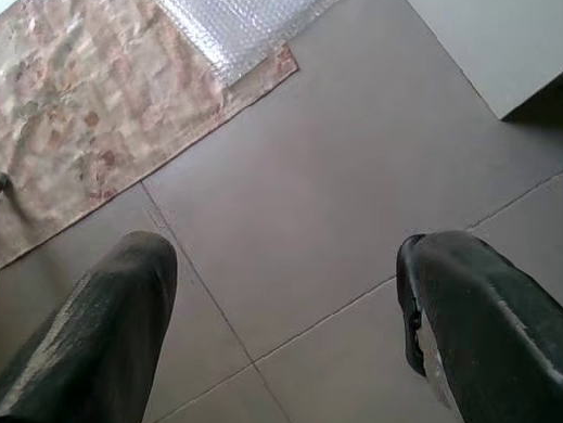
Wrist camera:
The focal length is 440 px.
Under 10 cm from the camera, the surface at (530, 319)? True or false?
True.
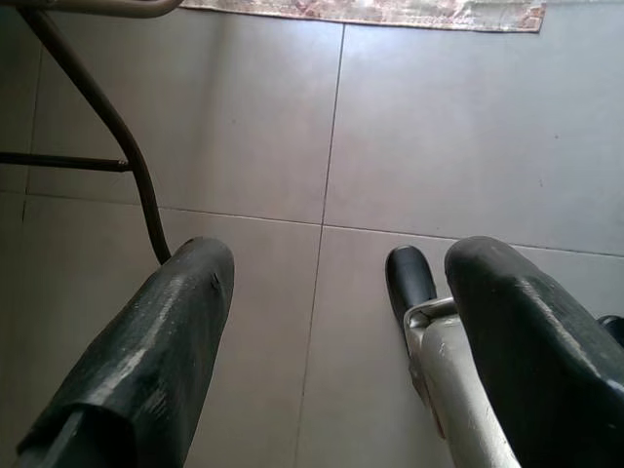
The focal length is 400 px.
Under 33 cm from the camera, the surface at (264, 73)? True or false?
False.
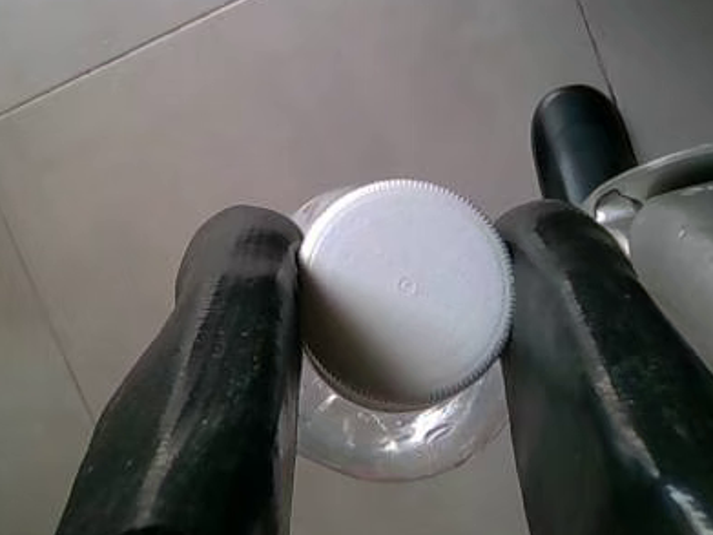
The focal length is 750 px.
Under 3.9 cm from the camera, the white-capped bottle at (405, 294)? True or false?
False.
